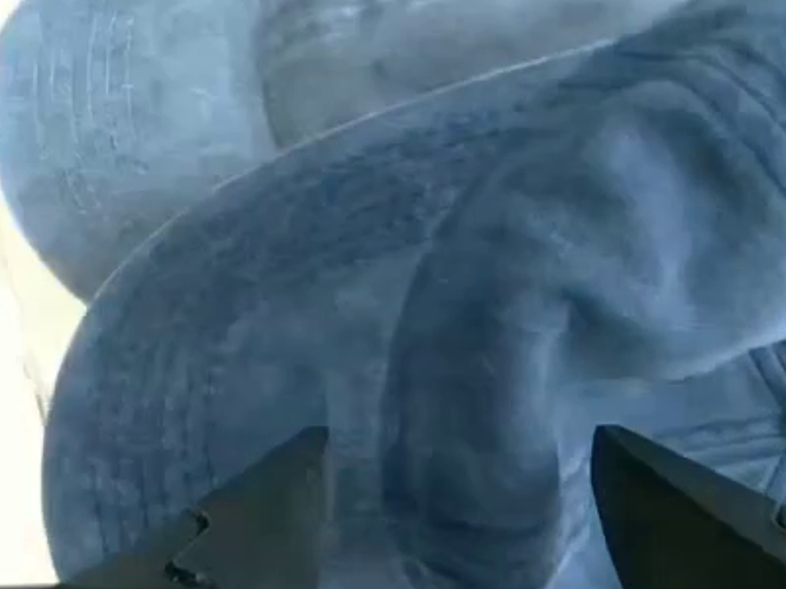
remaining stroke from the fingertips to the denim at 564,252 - 0.5cm
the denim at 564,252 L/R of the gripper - right
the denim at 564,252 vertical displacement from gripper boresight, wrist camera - 3.3cm up
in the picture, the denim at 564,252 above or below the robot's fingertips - above
